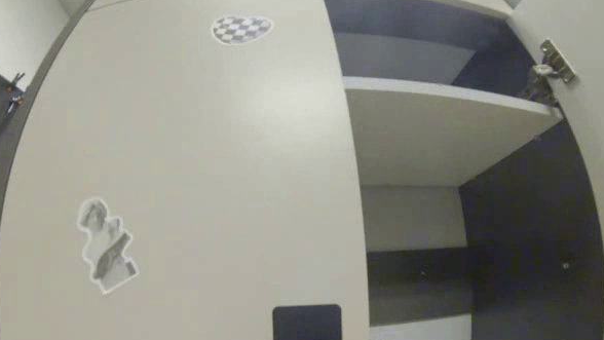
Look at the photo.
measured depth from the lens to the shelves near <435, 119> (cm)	30.1
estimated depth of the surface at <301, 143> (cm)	20.1
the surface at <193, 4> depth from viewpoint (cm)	27.5
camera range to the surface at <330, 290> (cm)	16.1
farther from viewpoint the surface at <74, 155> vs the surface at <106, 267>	surface at <74, 155>
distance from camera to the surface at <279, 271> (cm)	16.5
